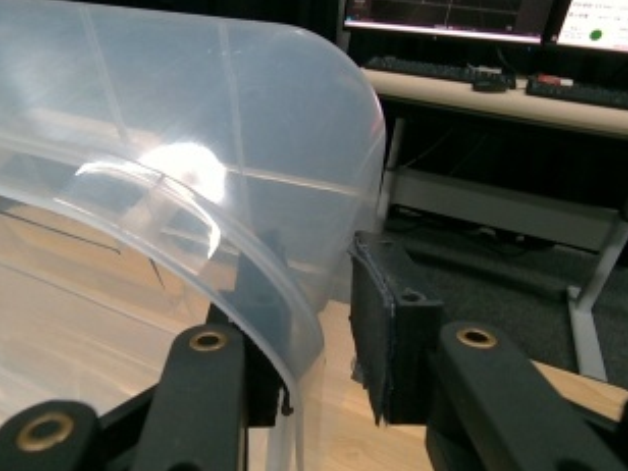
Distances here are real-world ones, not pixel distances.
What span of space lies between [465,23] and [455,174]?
65.0 cm

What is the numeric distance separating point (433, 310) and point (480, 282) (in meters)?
1.823

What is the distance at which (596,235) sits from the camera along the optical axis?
5.107 ft

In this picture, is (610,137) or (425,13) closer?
(610,137)

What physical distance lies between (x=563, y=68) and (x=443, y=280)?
819 mm

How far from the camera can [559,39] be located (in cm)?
132.0

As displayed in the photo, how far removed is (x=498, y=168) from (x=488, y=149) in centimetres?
9.1

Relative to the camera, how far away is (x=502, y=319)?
159.6 cm

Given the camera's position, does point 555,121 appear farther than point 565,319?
No

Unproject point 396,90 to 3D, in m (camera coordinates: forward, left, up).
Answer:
(1.120, -0.202, 0.360)

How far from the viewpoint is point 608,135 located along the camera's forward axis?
978 mm

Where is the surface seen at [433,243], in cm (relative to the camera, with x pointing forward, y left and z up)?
(200.1, -52.1, -3.6)

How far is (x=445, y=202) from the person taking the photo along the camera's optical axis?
1.691m

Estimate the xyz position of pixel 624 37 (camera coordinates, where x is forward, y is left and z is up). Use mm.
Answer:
(1277, -848, 542)

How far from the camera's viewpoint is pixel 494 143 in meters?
1.803

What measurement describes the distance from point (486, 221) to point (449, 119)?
28.56 inches

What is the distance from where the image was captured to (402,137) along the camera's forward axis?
1.586 metres

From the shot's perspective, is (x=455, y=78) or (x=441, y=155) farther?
(x=441, y=155)

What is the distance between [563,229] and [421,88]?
0.803 meters

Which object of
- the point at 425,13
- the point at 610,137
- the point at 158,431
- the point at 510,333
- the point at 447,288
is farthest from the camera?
the point at 447,288

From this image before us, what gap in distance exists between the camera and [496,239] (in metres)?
2.078

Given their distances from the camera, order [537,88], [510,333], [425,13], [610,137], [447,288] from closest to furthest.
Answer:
[610,137] < [537,88] < [425,13] < [510,333] < [447,288]

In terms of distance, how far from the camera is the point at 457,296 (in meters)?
1.686
